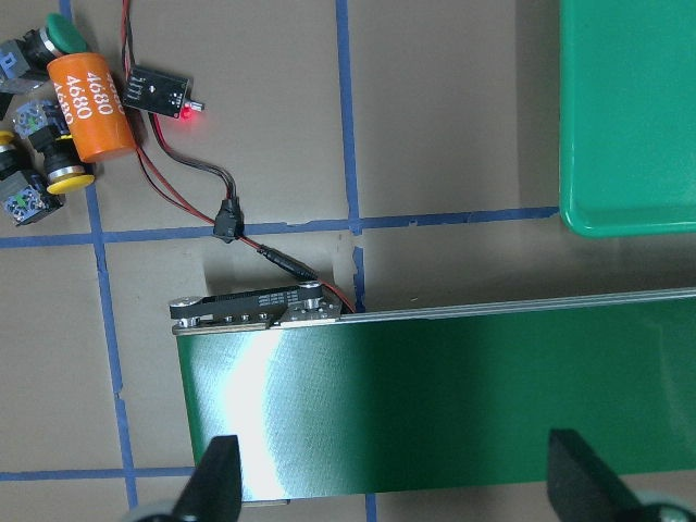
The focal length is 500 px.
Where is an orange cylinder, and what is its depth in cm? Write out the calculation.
Location: (83, 82)
Endpoints: (64, 115), (117, 96)
Size in pixels = √((117 − 64)² + (115 − 96)²) = 56 px
Real size ≈ 4.6 cm
Distance = focal length × real size ÷ size in pixels = 500 × 4.6 ÷ 56 = 41.1 cm
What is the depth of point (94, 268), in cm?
47.5
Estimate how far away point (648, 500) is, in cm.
49.8
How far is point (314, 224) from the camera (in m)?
0.463
